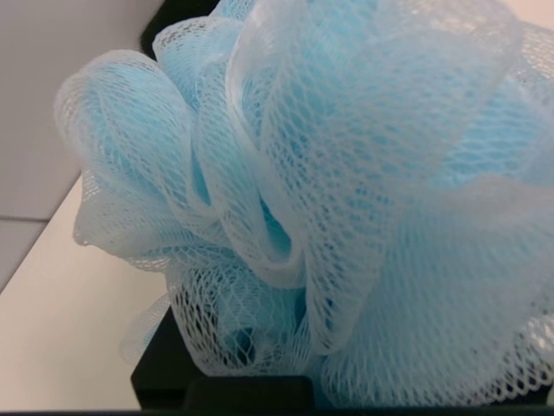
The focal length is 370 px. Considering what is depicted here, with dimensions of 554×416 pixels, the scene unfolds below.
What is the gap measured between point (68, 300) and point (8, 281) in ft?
0.215

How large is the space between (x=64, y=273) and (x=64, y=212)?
0.168 ft

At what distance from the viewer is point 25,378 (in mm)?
315

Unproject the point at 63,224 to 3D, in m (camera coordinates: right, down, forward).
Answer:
(-0.184, 0.014, 0.323)

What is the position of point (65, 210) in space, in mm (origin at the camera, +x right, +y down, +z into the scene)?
(-183, 2, 324)

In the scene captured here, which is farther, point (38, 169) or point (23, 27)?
point (38, 169)

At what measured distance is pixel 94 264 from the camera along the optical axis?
1.021 ft

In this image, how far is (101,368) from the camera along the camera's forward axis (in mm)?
299

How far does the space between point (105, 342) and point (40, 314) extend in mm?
68

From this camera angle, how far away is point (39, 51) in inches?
9.62

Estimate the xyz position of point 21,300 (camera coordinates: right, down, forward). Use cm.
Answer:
(-22.2, 8.0, 32.5)

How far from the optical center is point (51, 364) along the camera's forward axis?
311mm

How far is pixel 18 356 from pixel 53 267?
0.082 meters

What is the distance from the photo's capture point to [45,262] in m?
0.323

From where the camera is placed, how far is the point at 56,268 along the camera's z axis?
320 mm

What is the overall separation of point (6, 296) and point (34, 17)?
0.769ft

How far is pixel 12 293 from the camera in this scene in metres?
0.327

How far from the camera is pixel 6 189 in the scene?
0.280 m

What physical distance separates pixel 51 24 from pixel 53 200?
0.142 m
